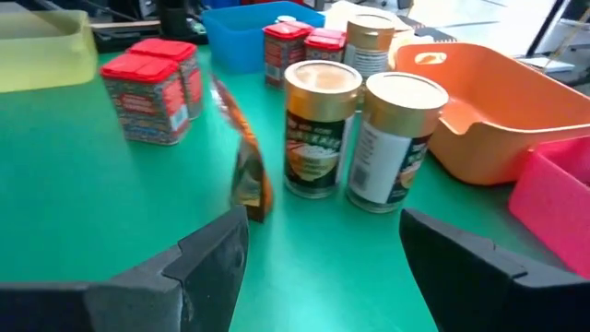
Depth order question: does the jars at pixel column 321, row 129 come after the spot at column 119, row 41 going away from the camera? -> No.
Is the packet at pixel column 245, row 171 further back in the scene than the spot at column 96, row 105? -> No.
I want to know how far the spot at column 69, row 121 is from the camera. (in mm) -> Looks like 357 mm.
